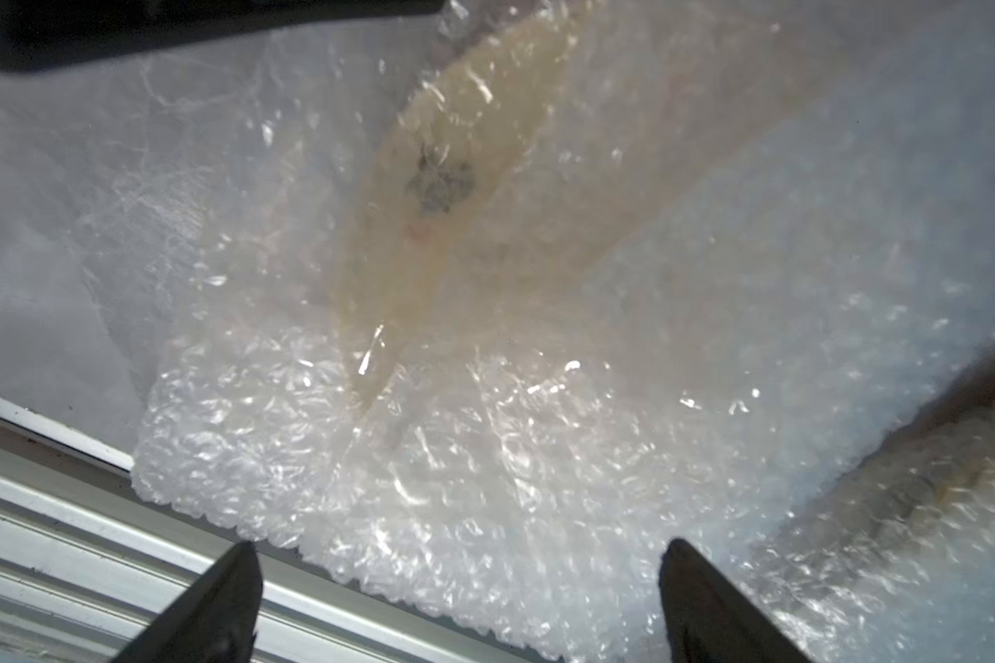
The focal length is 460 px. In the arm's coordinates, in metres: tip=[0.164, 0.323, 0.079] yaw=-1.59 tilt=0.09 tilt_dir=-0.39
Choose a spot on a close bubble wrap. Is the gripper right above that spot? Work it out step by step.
Close bubble wrap: pixel (623, 230)
Going straight down, the gripper lands at: (458, 380)
Error right in the picture ≈ 0.051 m
Error up in the picture ≈ 0.050 m
Picture right, in the arm's axes = (cos(yaw), sin(yaw)) = (cos(-1.59), sin(-1.59)) = (-0.019, -1.000)
Picture up, in the arm's axes = (-sin(yaw), cos(yaw)) = (1.000, -0.019)
Move = error right × picture right + error up × picture up = 0.051 × (-0.019, -1.000) + 0.050 × (1.000, -0.019) = (0.049, -0.052) m
Goal = tip + move = (0.164, 0.323) + (0.049, -0.052) = (0.213, 0.271) m
Distance to move = √(0.049² + (-0.052)²) = 0.071 m
Lined up (within 0.02 m)? 0.071 ≥ 0.02, so no
